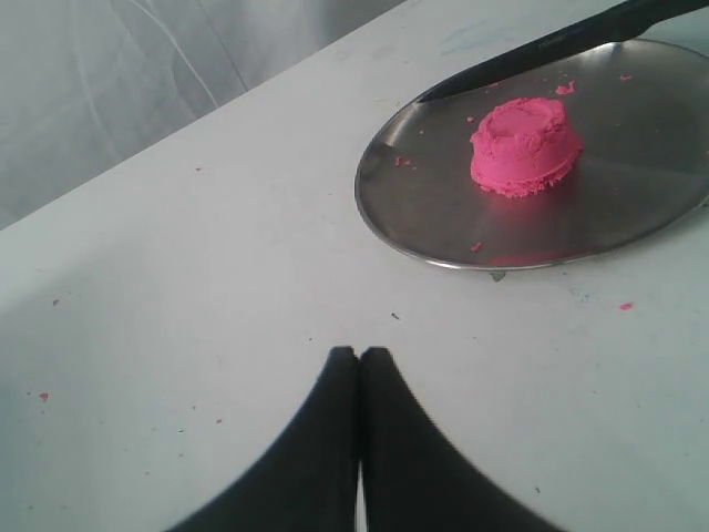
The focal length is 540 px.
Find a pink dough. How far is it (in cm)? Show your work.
Location: (527, 146)
Edge pixels: (471, 171), (568, 126)
Apparent span = sqrt((568 - 471)^2 + (171 - 126)^2) = 107 px
Physical span: about 7.0 cm
Depth = focal length * physical span / apparent span = 540 * 7.0 / 107 = 35.3 cm
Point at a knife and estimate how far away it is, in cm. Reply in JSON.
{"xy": [626, 21], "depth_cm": 42.6}
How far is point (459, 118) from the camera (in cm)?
44.5
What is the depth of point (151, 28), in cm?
73.8
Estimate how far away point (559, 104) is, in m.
0.363
